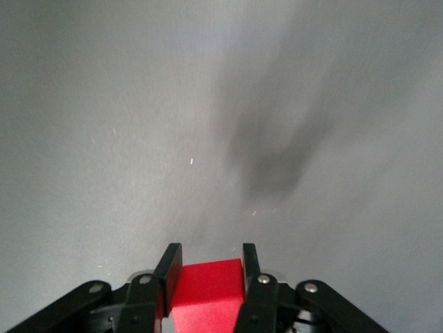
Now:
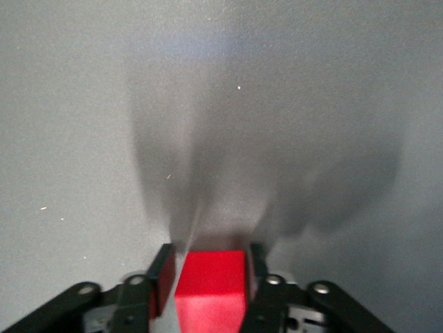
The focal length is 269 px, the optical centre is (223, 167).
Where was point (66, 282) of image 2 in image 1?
hidden
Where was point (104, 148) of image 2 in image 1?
[148, 252]
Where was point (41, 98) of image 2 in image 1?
[121, 219]
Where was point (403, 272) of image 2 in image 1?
out of view
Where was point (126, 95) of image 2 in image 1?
[170, 233]
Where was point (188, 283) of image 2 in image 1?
moved
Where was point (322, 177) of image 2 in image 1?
hidden
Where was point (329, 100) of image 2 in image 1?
[273, 268]
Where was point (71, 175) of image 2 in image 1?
[122, 258]
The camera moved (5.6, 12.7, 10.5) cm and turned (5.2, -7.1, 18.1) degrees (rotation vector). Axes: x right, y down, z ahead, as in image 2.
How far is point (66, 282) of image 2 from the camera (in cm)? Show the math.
Match in image 1: hidden, so can't triangulate
Depth by eye ~ 17.5 cm
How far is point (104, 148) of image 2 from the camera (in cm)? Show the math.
Match in image 1: (148, 252)
Lens distortion: small
Without the rotation = (148, 252) rotated by (-5.2, 7.1, -18.1) degrees = (214, 292)
Disparity in y = 292 - 148 = 144 px
Pixels from centre = 292 - 167 = 125 px
Depth = (focal length * move down - pixels from centre * move ahead) / disparity = (269 * 12.7 - 125 * 10.5) / 144 = (3416.3 - 1312.5) / 144 = 2103.8 / 144 = 14.6 cm
